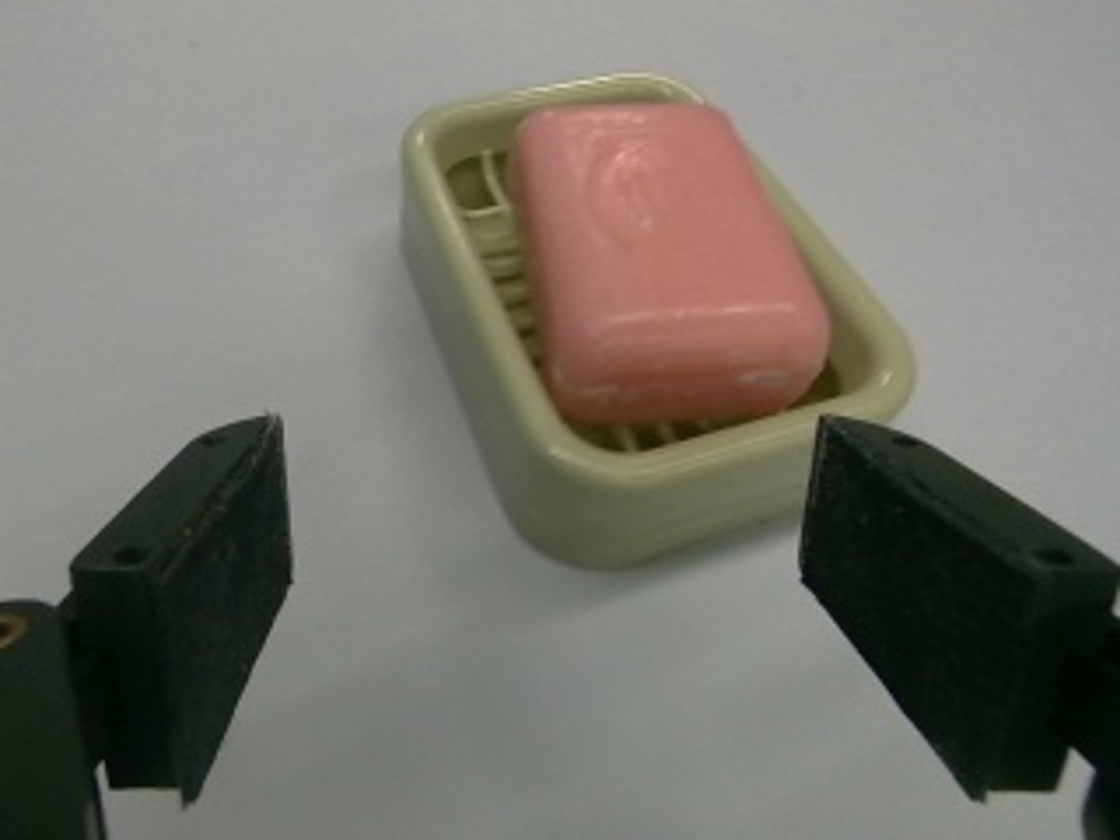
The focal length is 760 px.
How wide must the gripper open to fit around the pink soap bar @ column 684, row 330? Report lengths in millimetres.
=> approximately 52 millimetres
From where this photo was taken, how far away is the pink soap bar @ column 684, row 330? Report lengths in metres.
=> approximately 0.142 metres
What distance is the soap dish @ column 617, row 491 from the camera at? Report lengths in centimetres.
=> approximately 13.8 centimetres
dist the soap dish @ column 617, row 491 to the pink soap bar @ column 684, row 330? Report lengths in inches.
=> approximately 1.3 inches
